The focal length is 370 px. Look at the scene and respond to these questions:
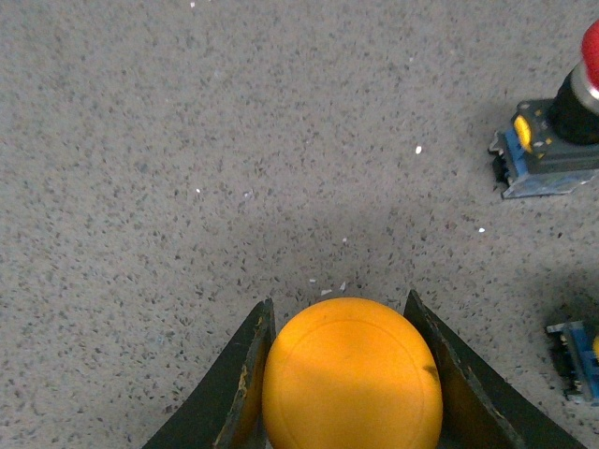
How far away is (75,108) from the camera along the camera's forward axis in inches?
8.42

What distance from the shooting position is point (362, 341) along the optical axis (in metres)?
0.08

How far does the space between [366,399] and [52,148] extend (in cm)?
21.4

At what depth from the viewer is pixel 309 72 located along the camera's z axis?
0.21m

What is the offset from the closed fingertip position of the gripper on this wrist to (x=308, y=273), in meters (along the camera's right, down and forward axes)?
(-0.006, 0.001, 0.069)

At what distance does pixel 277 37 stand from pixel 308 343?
206mm

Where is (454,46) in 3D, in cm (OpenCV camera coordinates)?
(9.1, -10.8, 21.7)

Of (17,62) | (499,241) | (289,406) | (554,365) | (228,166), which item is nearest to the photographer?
(289,406)

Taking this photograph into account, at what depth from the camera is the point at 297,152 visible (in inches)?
7.70

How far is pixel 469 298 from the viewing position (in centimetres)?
16.3

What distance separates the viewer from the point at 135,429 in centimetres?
15.0

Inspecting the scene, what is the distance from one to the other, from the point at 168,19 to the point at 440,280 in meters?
0.23

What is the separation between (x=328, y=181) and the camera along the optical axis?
188mm

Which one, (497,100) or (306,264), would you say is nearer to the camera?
(306,264)

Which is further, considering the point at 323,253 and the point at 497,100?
the point at 497,100

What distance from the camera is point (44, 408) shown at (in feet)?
0.51

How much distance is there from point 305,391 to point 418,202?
0.13 m

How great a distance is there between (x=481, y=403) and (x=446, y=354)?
0.01 metres

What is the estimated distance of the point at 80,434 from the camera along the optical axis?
15.1cm

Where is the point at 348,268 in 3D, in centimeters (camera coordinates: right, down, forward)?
(2.3, 1.8, 17.1)

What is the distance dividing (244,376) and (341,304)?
2.6 cm

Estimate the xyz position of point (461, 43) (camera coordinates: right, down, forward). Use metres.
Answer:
(0.096, -0.110, 0.217)

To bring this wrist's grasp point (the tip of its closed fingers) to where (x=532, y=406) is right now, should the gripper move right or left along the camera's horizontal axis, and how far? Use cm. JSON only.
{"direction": "right", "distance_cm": 3.0}

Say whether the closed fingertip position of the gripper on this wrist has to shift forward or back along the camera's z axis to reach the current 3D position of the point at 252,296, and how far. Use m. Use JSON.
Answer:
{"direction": "forward", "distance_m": 0.067}

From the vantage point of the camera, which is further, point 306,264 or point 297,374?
point 306,264

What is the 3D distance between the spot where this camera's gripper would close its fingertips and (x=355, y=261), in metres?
0.07

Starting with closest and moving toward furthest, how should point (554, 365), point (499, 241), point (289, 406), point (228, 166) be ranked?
1. point (289, 406)
2. point (554, 365)
3. point (499, 241)
4. point (228, 166)
